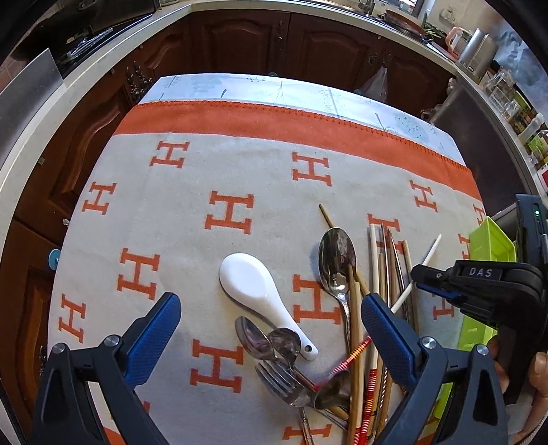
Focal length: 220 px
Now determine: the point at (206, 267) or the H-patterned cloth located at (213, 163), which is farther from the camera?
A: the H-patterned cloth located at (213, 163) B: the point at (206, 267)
A
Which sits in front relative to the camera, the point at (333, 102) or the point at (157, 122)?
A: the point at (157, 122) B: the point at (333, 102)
A
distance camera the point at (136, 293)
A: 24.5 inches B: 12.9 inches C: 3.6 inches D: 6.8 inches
D
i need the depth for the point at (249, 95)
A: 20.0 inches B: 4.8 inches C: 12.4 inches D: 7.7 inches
C
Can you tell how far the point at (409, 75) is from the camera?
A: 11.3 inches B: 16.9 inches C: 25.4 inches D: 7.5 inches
C
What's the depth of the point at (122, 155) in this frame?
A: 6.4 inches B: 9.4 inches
B
